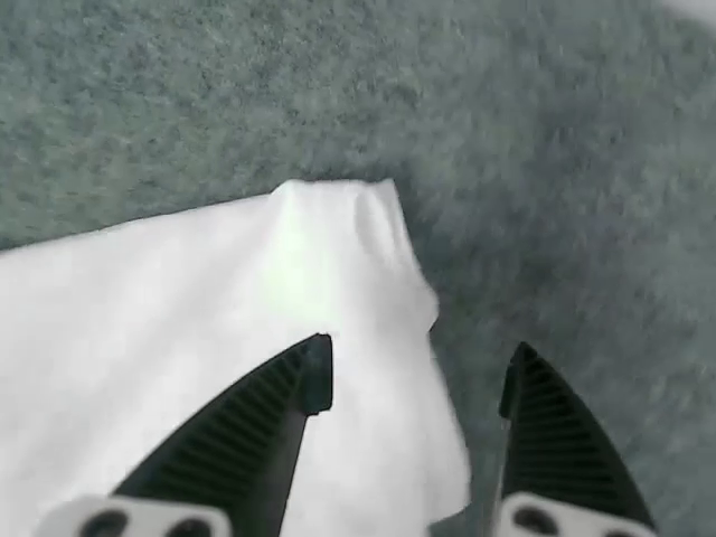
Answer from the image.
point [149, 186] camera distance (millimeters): 196
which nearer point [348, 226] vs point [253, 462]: point [253, 462]
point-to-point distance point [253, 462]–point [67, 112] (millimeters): 165
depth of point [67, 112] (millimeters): 192
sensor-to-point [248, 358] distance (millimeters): 198
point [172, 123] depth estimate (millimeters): 198
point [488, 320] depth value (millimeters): 213
